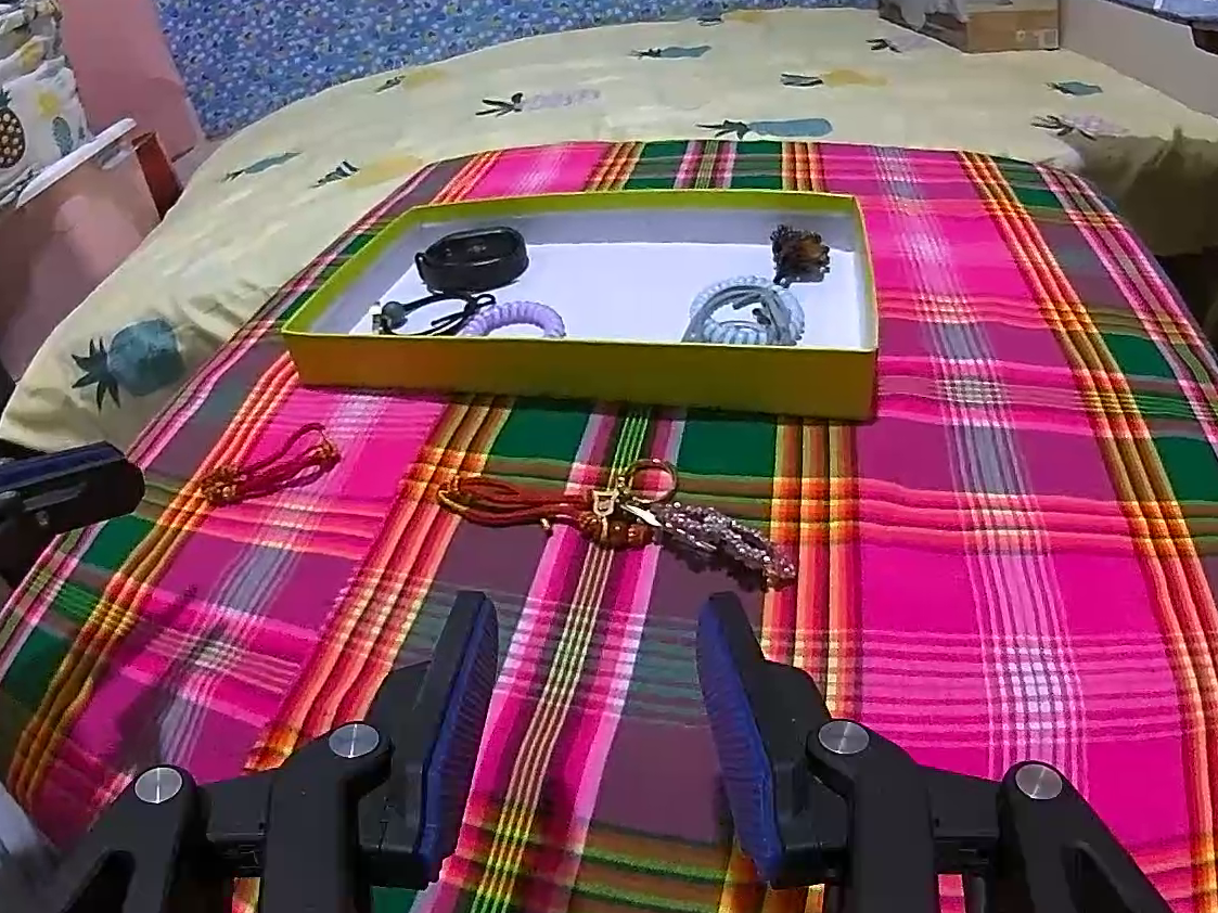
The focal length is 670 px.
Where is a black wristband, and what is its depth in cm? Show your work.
Position in the image: (485, 257)
Edges: (418, 270), (527, 252)
Size in pixels = √((527 - 418)² + (270 - 252)²) = 110 px
Physical size ≈ 6.4 cm
Distance = focal length · physical size / size in pixels = 670 · 6.4 / 110 = 39.0 cm
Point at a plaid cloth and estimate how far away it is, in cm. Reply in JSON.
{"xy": [1058, 556], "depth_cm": 18.6}
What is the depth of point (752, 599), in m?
0.201
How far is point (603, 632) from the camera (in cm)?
20.1
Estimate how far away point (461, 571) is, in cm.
22.6
